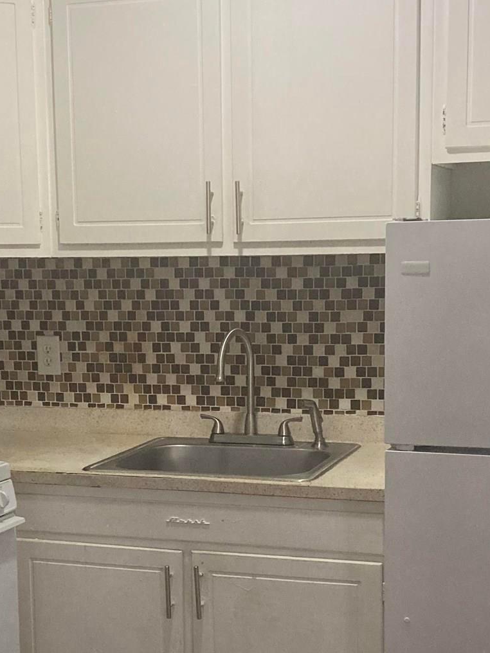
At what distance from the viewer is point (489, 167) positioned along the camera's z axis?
10.8 feet

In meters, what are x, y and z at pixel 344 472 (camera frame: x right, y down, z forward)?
(0.25, 0.37, 2.99)

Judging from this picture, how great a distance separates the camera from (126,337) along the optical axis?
3640mm

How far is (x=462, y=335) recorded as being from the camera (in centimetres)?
260

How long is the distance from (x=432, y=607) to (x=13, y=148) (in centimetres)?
169

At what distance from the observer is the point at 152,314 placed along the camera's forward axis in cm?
361

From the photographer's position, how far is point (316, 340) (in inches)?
136

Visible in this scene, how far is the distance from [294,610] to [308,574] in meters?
0.10

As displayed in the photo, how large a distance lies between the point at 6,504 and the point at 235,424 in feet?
2.69

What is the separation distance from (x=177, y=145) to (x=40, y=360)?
0.91 metres

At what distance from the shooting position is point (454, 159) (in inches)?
118

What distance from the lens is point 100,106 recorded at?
10.8 feet

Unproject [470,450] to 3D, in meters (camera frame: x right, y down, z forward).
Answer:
(0.50, 0.28, 2.62)

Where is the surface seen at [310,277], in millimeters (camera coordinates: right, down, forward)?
(188, -137, 3447)

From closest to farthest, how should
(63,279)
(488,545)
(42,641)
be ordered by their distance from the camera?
(488,545), (42,641), (63,279)

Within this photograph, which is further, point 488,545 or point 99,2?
point 99,2

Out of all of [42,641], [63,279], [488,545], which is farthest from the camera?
[63,279]

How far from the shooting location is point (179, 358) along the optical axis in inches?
141

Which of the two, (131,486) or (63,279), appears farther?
(63,279)

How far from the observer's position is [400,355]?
266cm

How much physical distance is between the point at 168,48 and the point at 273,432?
112cm

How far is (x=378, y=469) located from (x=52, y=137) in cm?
129
